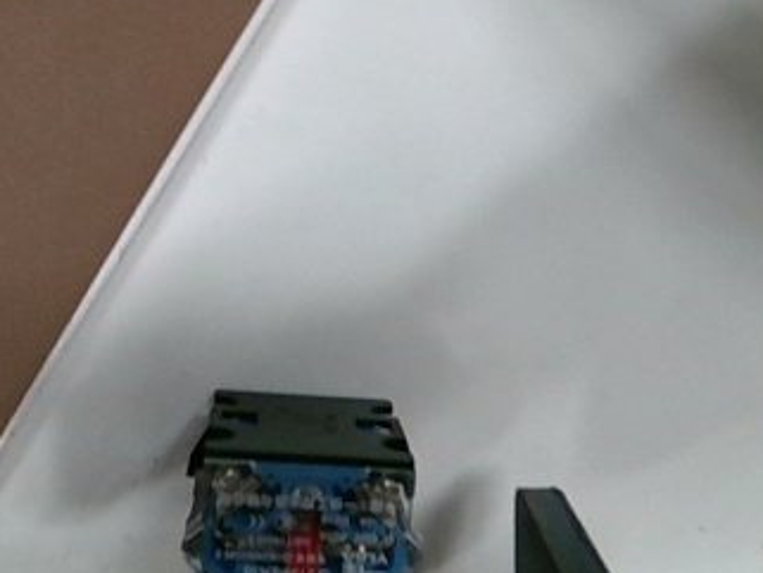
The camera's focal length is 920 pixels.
- What's the vertical misalignment between the gripper heading and the shallow white tray-like plastic drawer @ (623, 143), seen in the wrist cam? I need it in millimetres. No need to be exact.
- Up 65mm
- Distance the end effector must still advance to come level with the shallow white tray-like plastic drawer? I need it in millimetres. No need to be exact.
- 6mm
- Need the left-right offset of the shallow white tray-like plastic drawer wrt the fingertips. I need it in millimetres. No need to be exact.
- Right 67mm
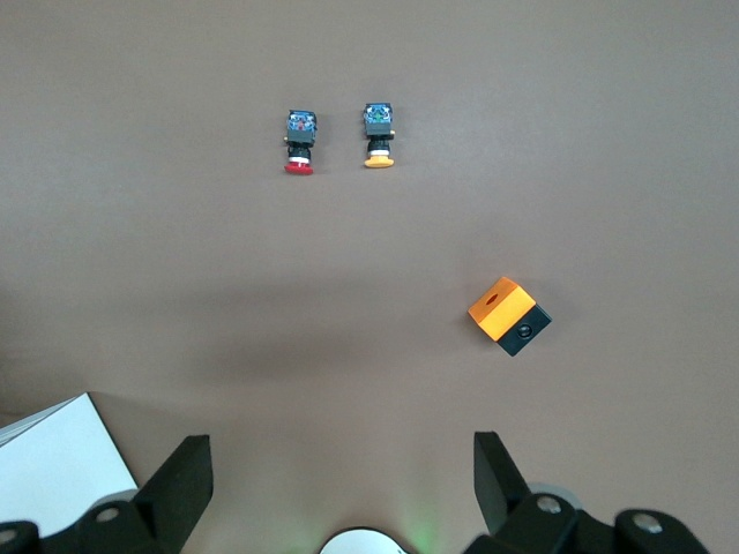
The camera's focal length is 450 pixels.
- Distance the end effector must still advance to come level with the orange block? I need it in millimetres. No need to be exact.
- 403mm
- Need the left-right offset of the orange block wrt the fingertips. I need it in millimetres. No need to be exact.
- Right 185mm
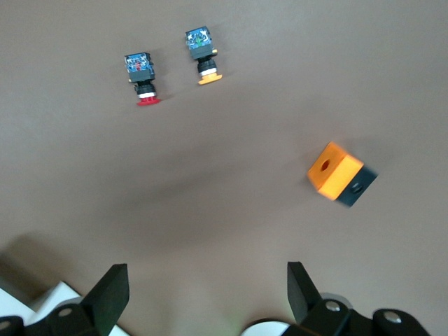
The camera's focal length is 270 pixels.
- Distance the end effector must still advance to come level with the orange block? I need it in millimetres. No need to be exact.
- 266mm
- Need the left-right offset of the orange block wrt the fingertips. I need it in millimetres. No need to be exact.
- Right 186mm
